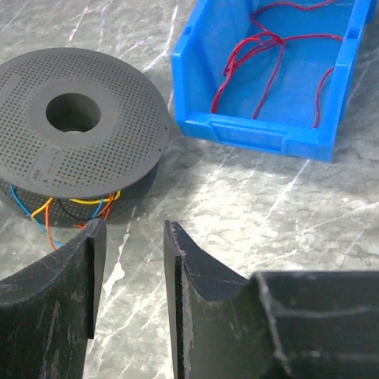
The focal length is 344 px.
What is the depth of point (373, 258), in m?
0.290
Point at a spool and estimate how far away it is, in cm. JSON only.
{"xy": [70, 118], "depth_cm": 37.7}
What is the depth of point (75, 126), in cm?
38.9
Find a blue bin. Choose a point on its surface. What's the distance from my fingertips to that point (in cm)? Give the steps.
Where the fingertips would meet: at (134, 230), depth ≈ 14.9 cm
Blue bin: at (249, 130), depth ≈ 32.3 cm
Forward = object depth − fingertip depth = 32.3 − 14.9 = 17.4 cm
Right of the fingertips ≈ 10.1 cm
Down from the fingertips ≈ -7.2 cm
Total distance = √(forward² + right² + down²) = √(17.4² + 10.1² + (-7.2)²) = 21.4 cm
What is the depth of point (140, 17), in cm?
54.0
